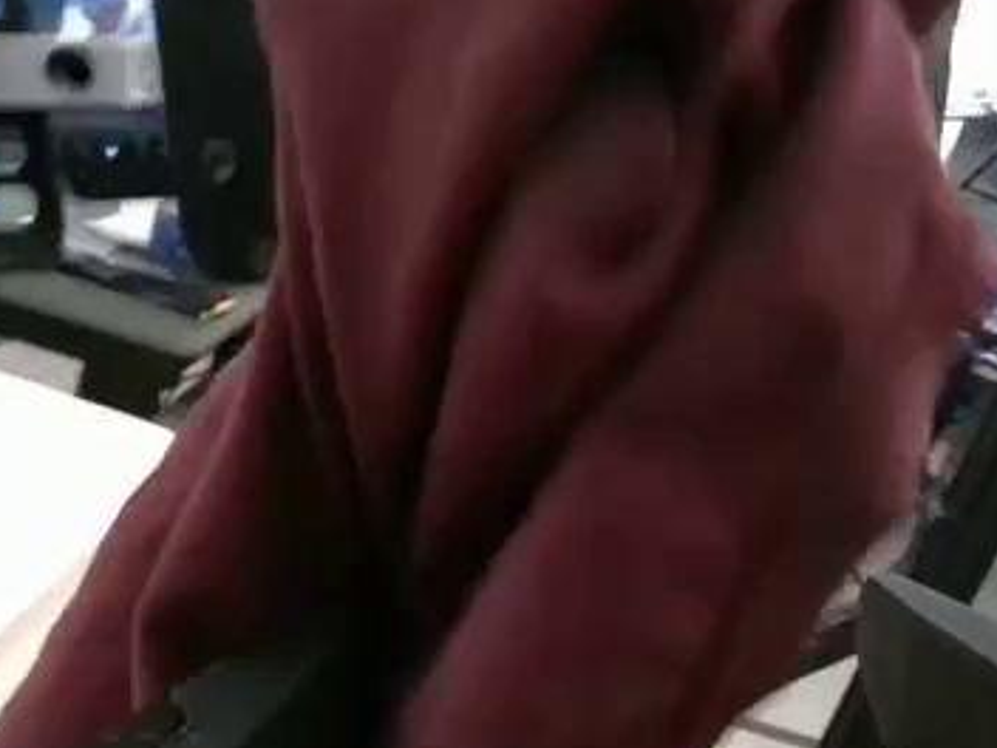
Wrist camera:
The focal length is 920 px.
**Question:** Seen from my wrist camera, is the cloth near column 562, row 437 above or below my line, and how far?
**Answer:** 2.9 centimetres up

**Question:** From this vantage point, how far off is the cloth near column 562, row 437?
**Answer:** about 7.8 centimetres

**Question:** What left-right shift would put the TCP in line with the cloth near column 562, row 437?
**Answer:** 0.8 centimetres left

